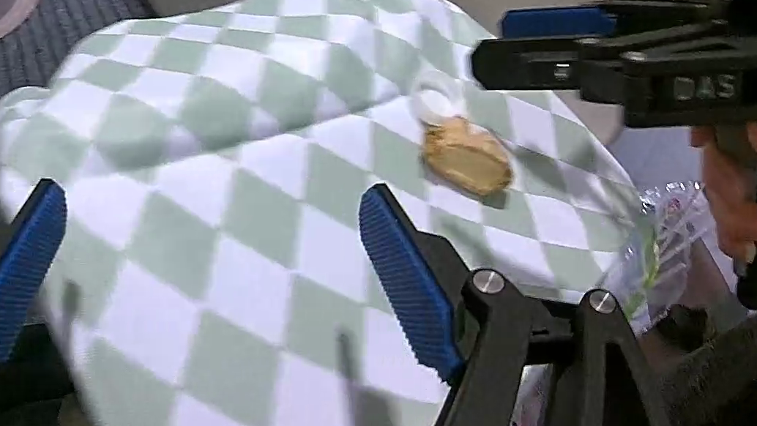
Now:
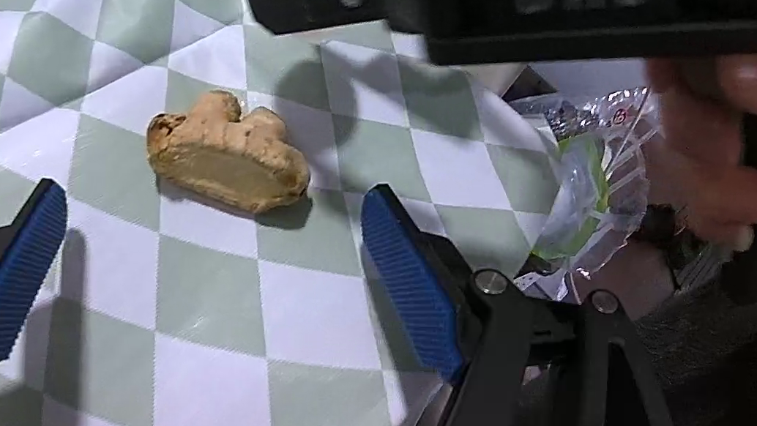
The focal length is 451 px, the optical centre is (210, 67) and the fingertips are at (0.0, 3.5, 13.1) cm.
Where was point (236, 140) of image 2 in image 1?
[483, 145]
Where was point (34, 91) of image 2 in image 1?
[343, 99]
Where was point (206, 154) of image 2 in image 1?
[464, 152]
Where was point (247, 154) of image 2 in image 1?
[490, 154]
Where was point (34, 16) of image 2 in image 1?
[335, 46]
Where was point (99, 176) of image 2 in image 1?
[389, 164]
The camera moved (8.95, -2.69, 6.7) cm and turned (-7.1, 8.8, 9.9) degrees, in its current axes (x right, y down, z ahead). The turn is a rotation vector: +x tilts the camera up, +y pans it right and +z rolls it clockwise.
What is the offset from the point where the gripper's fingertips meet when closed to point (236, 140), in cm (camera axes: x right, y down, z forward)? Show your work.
Match in image 1: (483, 145)
Lens distortion: too large to triangulate
Depth ≈ 12.5 cm
Right of the camera = (x − centre x) × depth ÷ focal length = (236 − 210) × 12.5 ÷ 451 = 0.7 cm
Down from the camera = (y − centre y) × depth ÷ focal length = (140 − 67) × 12.5 ÷ 451 = 2.0 cm
From the fingertips = (right, down, depth) − fingertips = (0.7, 2.0, 12.5) − (0.0, 3.5, 13.1) = (0.7, -1.5, -0.6) cm
Is that point where the fingertips would close? maybe
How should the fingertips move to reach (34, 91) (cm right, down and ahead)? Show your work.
Match in image 1: (343, 99)
Lens distortion: small
Without the rotation = (343, 99) rotated by (7.1, -8.8, -9.9) degrees = (269, 26)
Parallax in x = 269 − 34 = 235 px
Pixels from centre = 269 − 210 = 59 px
Depth = (focal length × move right − pixels from centre × move ahead) ÷ parallax = (451 × 8.95 − 59 × 6.7) ÷ 235 = (4036.45 − 395.3) ÷ 235 = 3641.15 ÷ 235 = 15.5 cm
Right of the camera ≈ -6.4 cm
Down from the camera ≈ 0.9 cm
From the fingertips = (right, down, depth) − fingertips = (-6.4, 0.9, 15.5) − (0.0, 3.5, 13.1) = (-6.4, -2.6, 2.4) cm
Is that point where the fingertips would close? no
